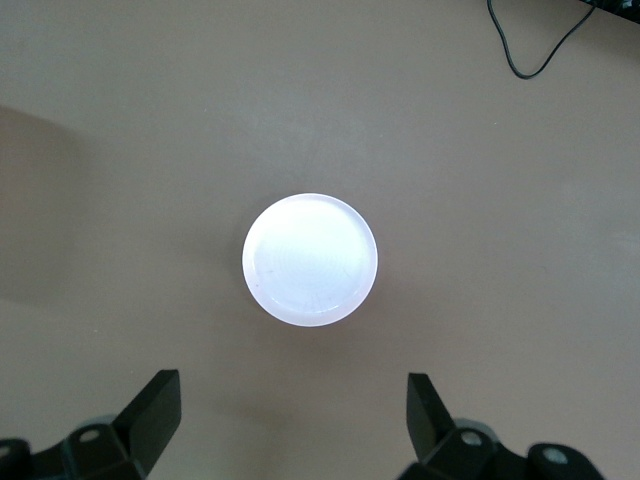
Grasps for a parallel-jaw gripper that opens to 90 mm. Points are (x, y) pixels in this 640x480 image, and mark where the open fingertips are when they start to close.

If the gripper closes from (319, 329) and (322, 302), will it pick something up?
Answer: Yes

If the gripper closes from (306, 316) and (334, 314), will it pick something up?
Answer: No

